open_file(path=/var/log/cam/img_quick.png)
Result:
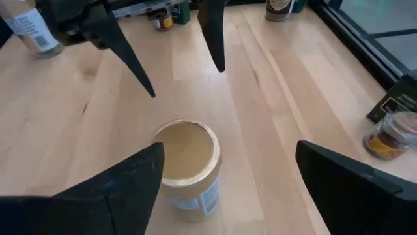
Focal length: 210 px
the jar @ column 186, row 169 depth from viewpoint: 15.4 cm
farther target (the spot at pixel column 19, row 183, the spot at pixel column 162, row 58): The spot at pixel column 162, row 58
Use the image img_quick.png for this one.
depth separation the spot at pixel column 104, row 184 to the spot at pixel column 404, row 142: 16.8 cm
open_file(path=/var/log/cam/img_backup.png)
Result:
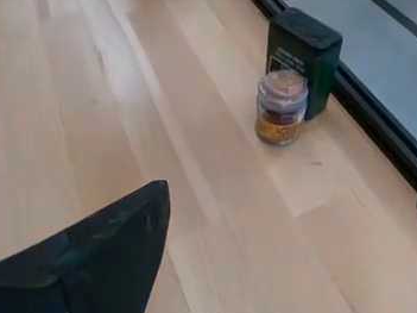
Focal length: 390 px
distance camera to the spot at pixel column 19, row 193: 31.6 cm
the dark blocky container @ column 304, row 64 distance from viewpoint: 30.2 cm
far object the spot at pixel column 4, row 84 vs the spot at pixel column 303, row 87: The spot at pixel column 4, row 84
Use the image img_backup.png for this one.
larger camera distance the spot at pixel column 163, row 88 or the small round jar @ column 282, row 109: The spot at pixel column 163, row 88
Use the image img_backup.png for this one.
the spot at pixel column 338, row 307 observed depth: 24.7 cm
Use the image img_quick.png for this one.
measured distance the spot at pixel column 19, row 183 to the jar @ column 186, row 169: 25.4 cm
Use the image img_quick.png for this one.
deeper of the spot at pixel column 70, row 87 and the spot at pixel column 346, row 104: The spot at pixel column 70, row 87
